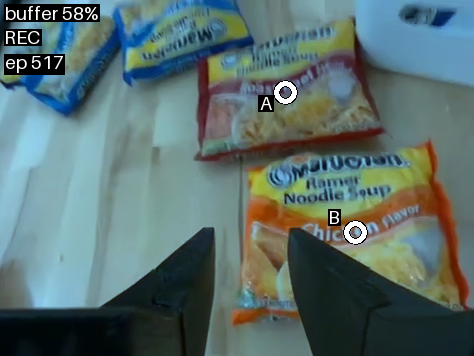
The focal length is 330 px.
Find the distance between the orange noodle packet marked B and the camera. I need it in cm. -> 19.6 cm
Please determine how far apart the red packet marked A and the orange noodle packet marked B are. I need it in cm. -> 12.0 cm
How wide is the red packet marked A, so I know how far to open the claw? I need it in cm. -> 13.8 cm
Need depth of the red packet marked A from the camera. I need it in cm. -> 25.3 cm
